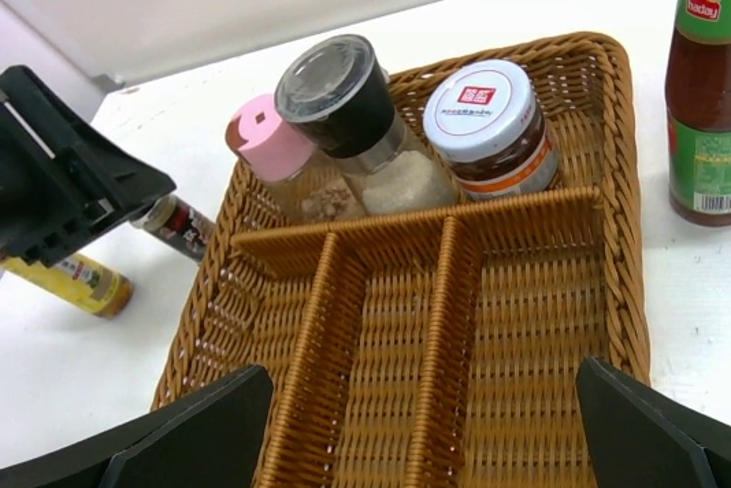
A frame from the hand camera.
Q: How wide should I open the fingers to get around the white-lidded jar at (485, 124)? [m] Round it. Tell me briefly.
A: Around 0.06 m across.
